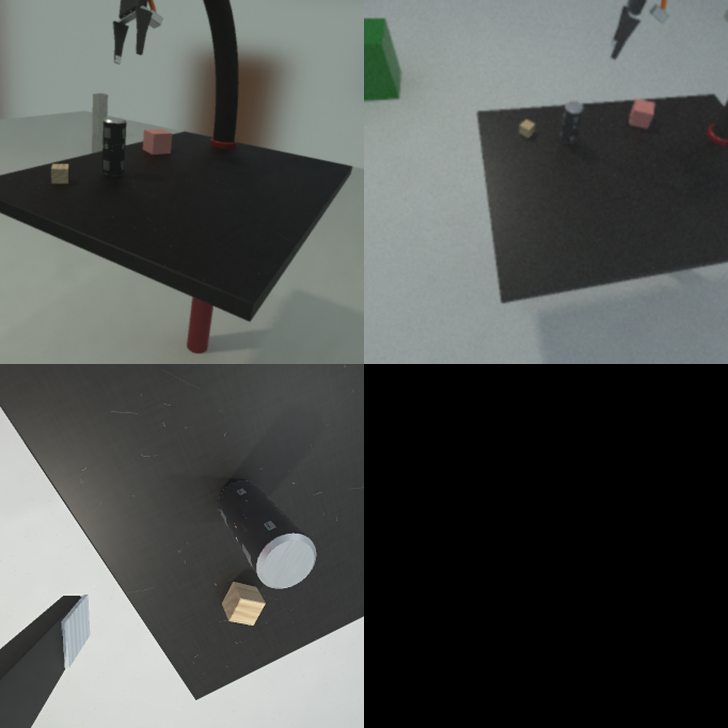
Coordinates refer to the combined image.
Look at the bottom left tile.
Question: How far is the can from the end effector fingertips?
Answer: 0.171 m.

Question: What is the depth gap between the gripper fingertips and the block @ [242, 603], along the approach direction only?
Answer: 0.281 m.

